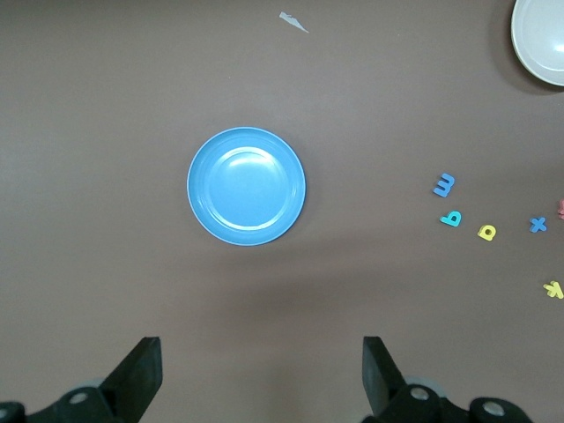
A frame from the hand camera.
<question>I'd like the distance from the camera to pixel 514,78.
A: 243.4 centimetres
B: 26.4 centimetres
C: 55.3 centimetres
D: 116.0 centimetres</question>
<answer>C</answer>
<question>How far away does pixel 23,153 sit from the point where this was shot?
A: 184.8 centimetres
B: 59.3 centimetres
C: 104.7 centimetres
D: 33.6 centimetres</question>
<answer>B</answer>
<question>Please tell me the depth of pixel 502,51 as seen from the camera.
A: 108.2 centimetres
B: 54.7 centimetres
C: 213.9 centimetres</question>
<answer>B</answer>
